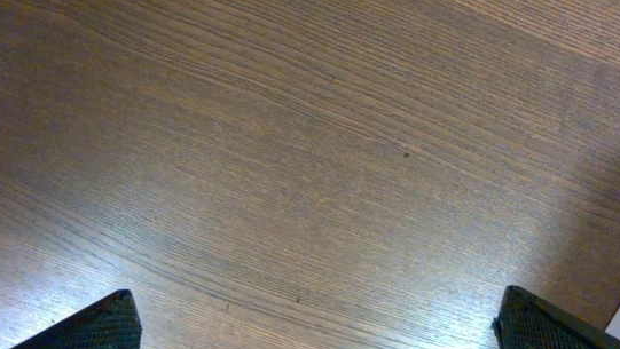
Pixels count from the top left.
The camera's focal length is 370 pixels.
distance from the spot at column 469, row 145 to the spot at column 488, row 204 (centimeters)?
My estimate is 5 cm.
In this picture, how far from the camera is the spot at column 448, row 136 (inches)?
Looks like 10 in.
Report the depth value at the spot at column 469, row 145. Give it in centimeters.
26 cm.
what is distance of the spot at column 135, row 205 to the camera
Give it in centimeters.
The camera is 29 cm from the spot at column 135, row 205.
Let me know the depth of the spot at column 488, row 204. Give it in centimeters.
27 cm or so.
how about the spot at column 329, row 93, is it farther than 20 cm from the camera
Yes.
